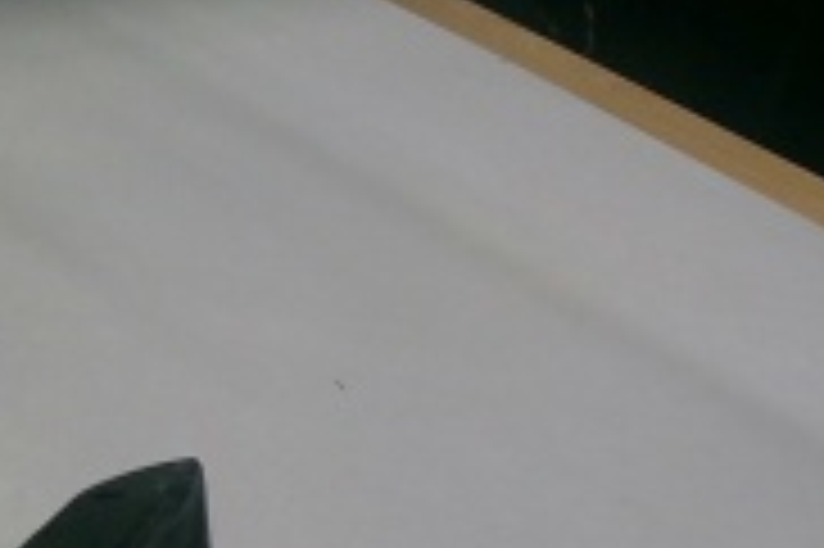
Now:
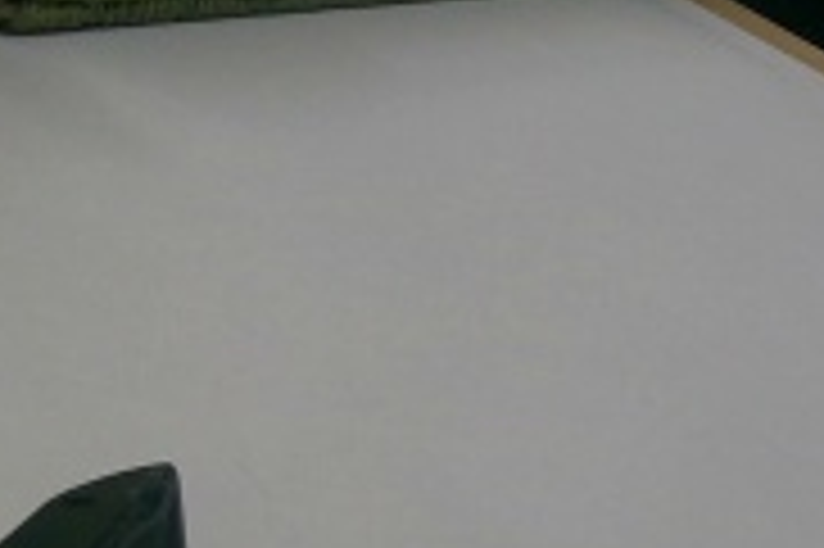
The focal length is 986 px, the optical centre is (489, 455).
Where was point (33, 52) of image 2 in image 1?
out of view
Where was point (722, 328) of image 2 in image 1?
[219, 279]
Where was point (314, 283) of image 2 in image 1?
out of view
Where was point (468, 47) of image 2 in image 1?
[36, 29]
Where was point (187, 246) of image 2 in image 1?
out of view
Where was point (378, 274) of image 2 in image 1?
out of view
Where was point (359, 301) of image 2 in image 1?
out of view
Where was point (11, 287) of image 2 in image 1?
out of view
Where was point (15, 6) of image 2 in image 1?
out of view
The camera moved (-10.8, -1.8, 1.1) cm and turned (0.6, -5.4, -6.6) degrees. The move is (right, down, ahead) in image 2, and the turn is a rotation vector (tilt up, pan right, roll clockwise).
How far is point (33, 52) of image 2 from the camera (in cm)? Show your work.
Match in image 1: out of view, so can't triangulate
Depth by eye ≈ 28.8 cm
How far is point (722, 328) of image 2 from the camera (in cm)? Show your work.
Match in image 1: (219, 279)
Lens distortion: small
Without the rotation = (219, 279) rotated by (-0.6, 5.4, 6.6) degrees = (338, 269)
Shift in x = 338 − 722 = -384 px
Pixels from centre = 338 − 489 = -151 px
Depth = (focal length × move right − pixels from centre × move ahead) ÷ shift = (986 × (-10.8) − (-151) × 1.1) ÷ (-384) = (-10648.8 − (-166.1)) ÷ (-384) = -10482.7 ÷ (-384) = 27.3 cm
